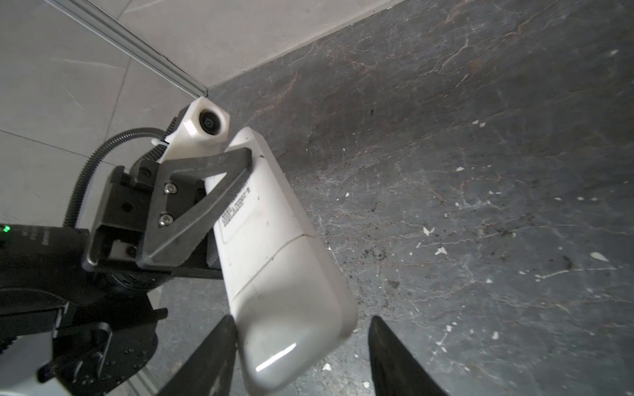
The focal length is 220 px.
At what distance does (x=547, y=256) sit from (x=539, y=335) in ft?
0.212

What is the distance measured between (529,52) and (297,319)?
35.2 centimetres

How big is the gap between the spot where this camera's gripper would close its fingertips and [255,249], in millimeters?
36

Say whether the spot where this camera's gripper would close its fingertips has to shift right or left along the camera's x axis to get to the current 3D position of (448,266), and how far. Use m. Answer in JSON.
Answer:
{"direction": "right", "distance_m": 0.158}

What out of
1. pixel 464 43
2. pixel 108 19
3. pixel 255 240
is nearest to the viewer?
pixel 255 240

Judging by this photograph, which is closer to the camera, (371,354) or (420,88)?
(371,354)

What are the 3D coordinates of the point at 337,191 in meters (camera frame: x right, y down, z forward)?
(0.050, -0.010, 0.338)

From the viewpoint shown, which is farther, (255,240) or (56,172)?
(56,172)

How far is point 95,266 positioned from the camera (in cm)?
12.3

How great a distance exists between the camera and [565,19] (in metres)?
0.230

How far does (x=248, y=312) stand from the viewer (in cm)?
9.2

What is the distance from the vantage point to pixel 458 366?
8.57 inches

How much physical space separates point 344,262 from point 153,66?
69.4 centimetres

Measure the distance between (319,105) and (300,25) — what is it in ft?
0.607

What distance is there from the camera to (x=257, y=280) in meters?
0.094

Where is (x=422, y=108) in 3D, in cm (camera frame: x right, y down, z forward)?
(15.7, -11.2, 29.2)

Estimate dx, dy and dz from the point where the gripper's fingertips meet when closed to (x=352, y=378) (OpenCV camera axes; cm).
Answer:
(6.0, 15.4, 17.5)

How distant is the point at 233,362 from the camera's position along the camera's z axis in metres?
0.070

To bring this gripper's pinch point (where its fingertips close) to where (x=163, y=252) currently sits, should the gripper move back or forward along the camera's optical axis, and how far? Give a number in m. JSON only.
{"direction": "forward", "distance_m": 0.031}

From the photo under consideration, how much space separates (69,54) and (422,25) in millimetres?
707

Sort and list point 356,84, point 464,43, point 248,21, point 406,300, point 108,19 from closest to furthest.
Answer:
point 406,300, point 464,43, point 356,84, point 248,21, point 108,19

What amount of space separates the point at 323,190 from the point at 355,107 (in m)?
0.134

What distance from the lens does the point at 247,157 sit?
11.9cm

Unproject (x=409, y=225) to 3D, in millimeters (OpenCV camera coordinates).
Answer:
(129, 31, 270)

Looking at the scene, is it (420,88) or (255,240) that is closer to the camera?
(255,240)

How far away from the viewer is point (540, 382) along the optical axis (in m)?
0.187

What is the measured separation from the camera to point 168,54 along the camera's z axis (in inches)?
23.54
